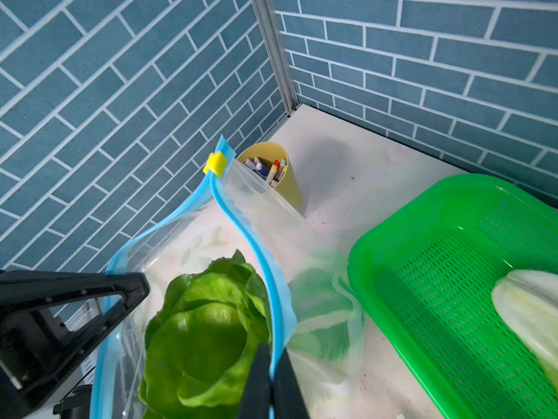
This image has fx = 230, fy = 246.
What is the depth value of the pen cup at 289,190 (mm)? Maybe 437 mm.
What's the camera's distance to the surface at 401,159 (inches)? About 21.1 in from the camera.
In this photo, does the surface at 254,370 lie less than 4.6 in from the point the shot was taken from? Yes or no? Yes.
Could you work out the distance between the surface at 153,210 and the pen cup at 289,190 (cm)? Straight line: 39.6 cm.
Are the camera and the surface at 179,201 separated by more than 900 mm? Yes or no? No.
